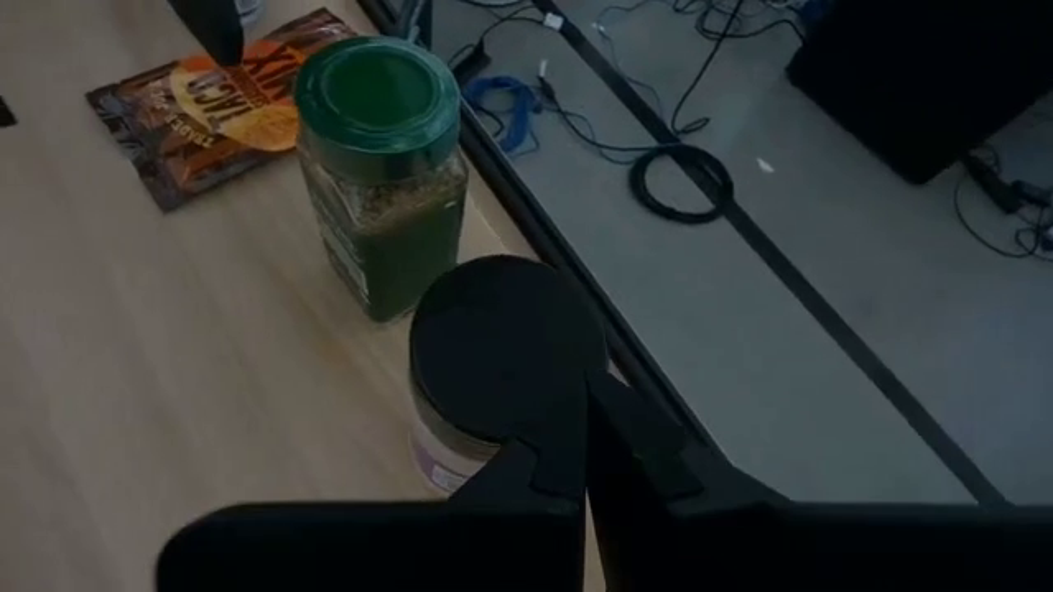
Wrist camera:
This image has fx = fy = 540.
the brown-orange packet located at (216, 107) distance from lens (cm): 24.8
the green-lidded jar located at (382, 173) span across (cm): 5.1
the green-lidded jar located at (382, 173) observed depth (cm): 15.4
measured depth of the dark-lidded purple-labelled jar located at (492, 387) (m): 0.116
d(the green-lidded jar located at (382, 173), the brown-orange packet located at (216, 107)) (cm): 14.9
